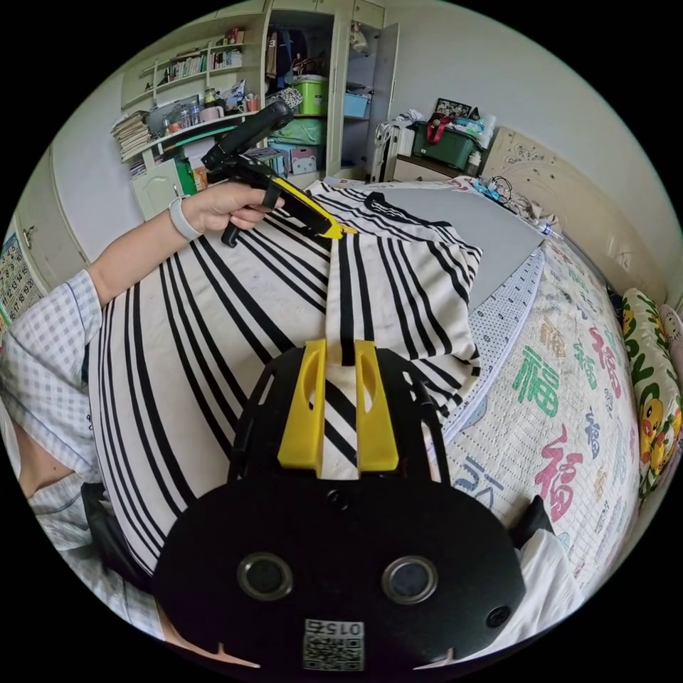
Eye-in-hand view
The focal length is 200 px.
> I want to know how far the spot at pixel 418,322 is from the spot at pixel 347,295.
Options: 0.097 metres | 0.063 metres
0.097 metres
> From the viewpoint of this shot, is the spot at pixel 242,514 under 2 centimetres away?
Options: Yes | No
No
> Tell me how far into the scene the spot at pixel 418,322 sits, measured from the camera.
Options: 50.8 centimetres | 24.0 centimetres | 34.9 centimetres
24.0 centimetres
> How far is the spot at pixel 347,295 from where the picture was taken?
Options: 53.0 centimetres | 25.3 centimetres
25.3 centimetres
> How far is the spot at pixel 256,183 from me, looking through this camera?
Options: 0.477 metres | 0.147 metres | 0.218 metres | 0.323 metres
0.218 metres
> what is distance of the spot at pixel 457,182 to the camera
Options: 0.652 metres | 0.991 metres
0.991 metres
